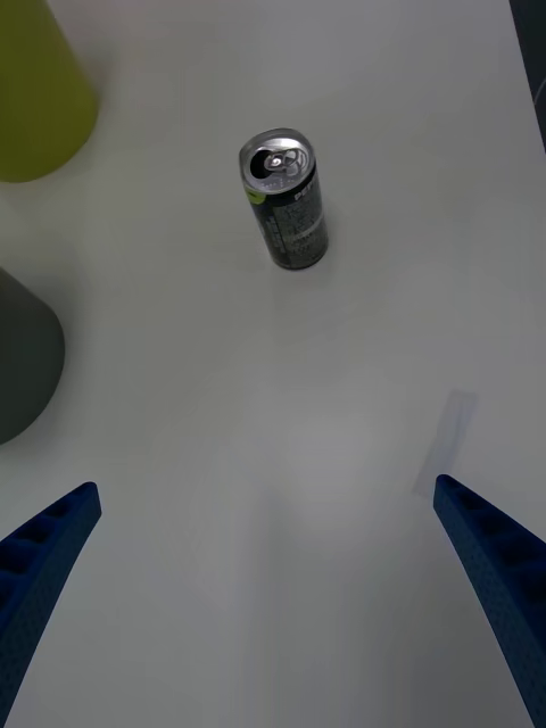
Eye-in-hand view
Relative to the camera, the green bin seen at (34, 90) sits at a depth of 41.4 centimetres.
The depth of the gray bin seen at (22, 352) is 34.9 centimetres.
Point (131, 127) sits 47.5 centimetres from the camera.
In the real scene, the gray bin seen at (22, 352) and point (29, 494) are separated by 12.2 centimetres, point to point.
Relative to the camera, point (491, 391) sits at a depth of 32.0 centimetres.
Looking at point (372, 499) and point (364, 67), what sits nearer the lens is point (372, 499).
